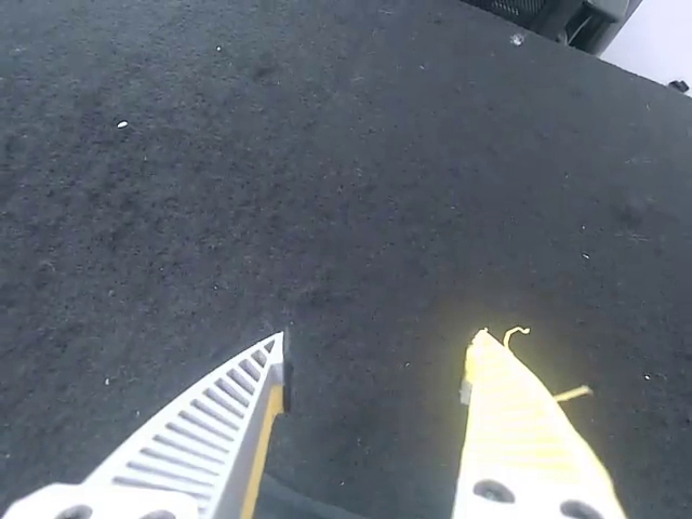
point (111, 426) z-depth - 16.6 centimeters
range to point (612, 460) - 20.2 centimeters
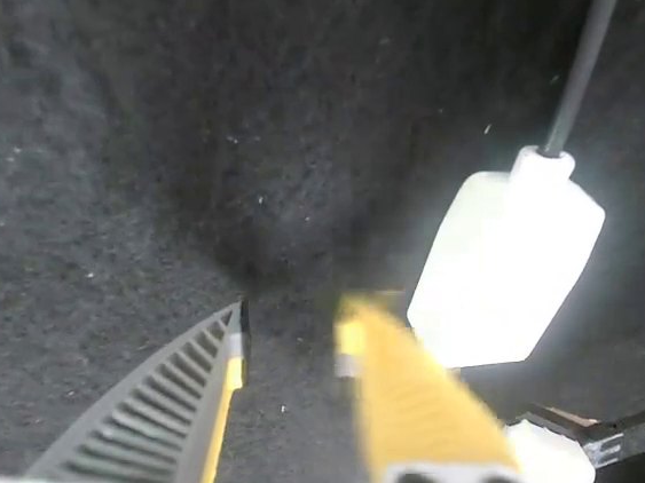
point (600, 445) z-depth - 24.7 centimeters
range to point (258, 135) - 10.7 centimeters
